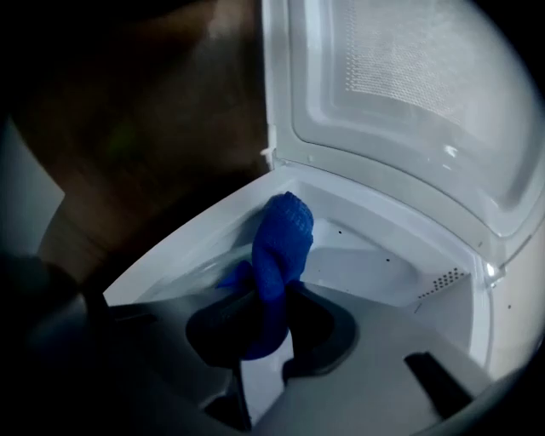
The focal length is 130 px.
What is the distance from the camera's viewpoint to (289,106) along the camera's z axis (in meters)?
0.088

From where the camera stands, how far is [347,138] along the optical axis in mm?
77

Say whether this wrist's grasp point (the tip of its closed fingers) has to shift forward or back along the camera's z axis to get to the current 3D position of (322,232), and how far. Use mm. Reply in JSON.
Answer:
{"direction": "forward", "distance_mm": 54}

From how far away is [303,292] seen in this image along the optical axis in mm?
82

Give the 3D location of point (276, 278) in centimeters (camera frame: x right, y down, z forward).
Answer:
(0.1, 4.5, 9.0)

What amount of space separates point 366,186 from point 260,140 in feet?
0.369

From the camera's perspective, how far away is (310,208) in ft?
0.437

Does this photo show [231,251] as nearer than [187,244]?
No

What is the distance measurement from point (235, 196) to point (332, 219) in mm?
94

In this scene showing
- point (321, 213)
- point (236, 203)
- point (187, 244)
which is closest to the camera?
point (187, 244)

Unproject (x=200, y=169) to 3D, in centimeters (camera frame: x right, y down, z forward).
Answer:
(-6.5, -4.3, 10.0)

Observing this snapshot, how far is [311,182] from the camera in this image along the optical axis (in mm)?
112

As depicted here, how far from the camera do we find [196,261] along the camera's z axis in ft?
0.246

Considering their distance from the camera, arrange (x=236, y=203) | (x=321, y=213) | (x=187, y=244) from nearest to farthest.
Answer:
(x=187, y=244) → (x=236, y=203) → (x=321, y=213)

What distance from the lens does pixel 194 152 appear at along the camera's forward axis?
8.9 cm

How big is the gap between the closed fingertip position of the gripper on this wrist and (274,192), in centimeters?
7.6

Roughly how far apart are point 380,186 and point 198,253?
13.5 cm

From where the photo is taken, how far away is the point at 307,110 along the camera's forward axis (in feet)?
0.268

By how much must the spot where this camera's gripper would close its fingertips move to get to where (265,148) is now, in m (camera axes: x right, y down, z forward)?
(-0.004, -0.132, 0.028)

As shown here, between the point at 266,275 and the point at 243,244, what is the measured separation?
0.031 m

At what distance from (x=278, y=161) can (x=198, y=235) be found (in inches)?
4.18

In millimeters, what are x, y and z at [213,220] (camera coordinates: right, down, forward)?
(-44, 1, 86)

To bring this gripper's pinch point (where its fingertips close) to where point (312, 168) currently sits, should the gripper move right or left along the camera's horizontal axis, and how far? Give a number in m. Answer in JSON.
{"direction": "right", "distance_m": 0.042}

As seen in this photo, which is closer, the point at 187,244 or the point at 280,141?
the point at 187,244

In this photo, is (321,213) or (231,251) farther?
(321,213)

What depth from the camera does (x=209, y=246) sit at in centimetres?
7.9

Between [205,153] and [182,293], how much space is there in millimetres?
113
